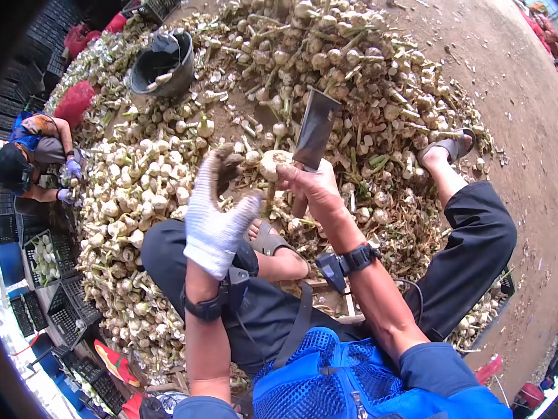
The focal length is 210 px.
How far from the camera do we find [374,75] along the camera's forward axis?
18.32 inches

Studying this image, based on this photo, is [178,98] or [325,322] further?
[178,98]

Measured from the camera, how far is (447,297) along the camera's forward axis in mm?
276

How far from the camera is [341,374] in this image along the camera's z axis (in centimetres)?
21.1

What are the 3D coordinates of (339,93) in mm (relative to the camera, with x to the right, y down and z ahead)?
(170, -341, 541)

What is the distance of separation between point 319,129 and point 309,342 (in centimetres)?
35.4

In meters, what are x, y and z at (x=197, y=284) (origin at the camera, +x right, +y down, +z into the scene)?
(-0.098, 0.088, 0.229)

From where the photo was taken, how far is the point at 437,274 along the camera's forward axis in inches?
12.09

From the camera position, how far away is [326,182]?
0.34 m

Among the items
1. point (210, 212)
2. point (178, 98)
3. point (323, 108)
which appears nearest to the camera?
point (210, 212)

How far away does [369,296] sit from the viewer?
31.9 centimetres

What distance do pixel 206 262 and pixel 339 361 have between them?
0.30 m

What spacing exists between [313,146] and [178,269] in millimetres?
278

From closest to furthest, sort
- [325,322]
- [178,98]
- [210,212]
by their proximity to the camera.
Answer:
[210,212], [325,322], [178,98]

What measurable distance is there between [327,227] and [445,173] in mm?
431

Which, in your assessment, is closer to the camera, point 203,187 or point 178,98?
point 203,187

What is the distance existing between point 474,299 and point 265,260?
1.535 ft

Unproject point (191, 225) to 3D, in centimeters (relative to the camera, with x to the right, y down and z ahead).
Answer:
(-10.2, 1.8, 23.5)

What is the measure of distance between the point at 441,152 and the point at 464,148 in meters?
0.12

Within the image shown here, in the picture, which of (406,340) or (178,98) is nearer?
(406,340)

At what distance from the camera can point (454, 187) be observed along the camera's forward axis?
0.41 meters

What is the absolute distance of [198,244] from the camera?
0.749 ft

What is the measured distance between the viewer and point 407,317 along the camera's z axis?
282 millimetres
